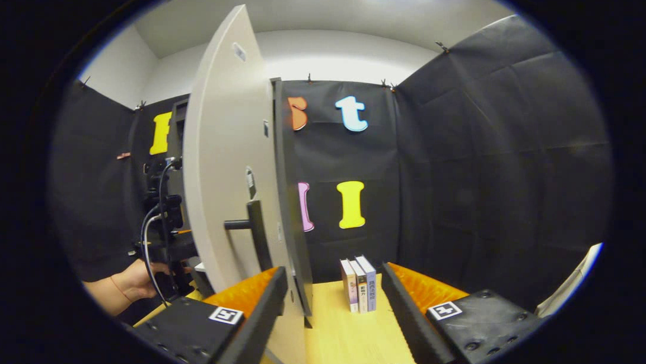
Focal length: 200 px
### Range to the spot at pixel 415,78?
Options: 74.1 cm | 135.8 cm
74.1 cm

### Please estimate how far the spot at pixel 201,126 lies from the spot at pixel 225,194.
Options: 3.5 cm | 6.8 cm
6.8 cm

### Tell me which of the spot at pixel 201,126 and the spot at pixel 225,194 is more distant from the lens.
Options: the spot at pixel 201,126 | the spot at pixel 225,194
the spot at pixel 225,194

